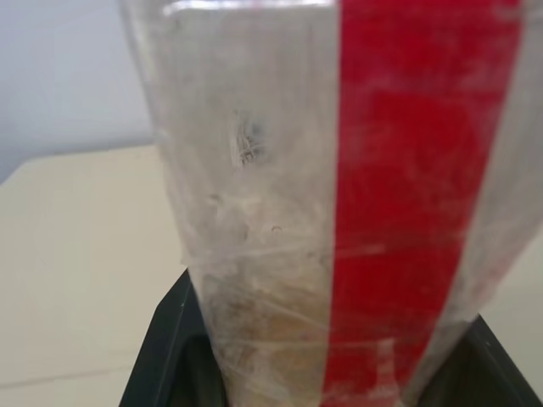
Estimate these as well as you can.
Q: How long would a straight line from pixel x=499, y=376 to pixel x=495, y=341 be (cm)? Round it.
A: 1 centimetre.
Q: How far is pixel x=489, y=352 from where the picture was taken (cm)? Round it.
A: 6 centimetres.
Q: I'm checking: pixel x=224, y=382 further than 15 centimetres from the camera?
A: No.
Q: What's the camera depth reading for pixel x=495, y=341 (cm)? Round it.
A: 7 centimetres.
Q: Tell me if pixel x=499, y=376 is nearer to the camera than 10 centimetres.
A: Yes.
